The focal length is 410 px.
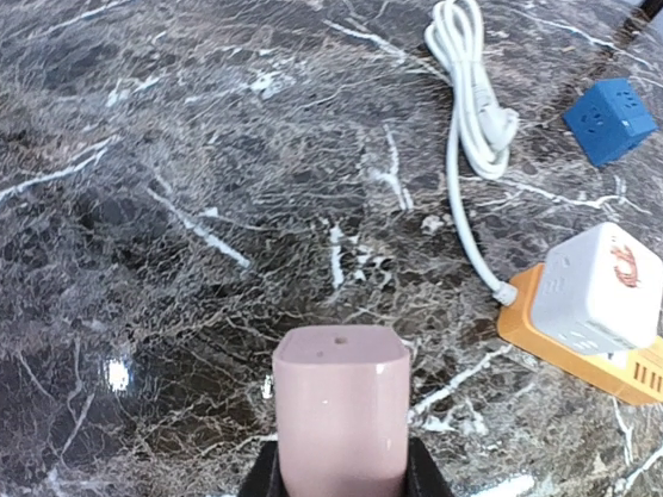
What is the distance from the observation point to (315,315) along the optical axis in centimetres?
23.6

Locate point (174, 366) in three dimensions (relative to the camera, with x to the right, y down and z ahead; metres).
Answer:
(-0.088, 0.066, 0.212)

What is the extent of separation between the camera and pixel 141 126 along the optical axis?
0.258 m

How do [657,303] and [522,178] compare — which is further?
[522,178]

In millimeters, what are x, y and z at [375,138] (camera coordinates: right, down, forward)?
(31, -78, 285)

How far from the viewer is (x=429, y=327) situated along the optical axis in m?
0.244

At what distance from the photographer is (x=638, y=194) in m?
0.325

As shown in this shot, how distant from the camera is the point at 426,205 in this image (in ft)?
0.898

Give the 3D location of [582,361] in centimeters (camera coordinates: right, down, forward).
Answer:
(16.2, 7.4, 22.3)

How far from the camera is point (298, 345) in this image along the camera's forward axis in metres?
0.081

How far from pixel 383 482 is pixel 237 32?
0.334 metres

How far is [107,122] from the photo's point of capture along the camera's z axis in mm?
255

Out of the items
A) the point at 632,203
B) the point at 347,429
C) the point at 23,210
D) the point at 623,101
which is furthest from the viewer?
the point at 632,203

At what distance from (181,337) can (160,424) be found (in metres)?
0.052

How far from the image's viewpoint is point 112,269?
0.223 metres

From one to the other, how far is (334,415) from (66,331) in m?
0.209

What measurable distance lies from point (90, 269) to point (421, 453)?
22.0 cm

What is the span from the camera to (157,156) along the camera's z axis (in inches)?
9.95

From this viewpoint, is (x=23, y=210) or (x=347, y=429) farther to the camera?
(x=23, y=210)

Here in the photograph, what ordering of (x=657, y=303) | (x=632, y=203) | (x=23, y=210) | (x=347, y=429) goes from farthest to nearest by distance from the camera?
1. (x=632, y=203)
2. (x=23, y=210)
3. (x=657, y=303)
4. (x=347, y=429)

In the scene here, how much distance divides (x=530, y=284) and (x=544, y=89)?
0.752ft

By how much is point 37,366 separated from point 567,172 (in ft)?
1.383

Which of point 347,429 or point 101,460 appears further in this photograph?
point 101,460
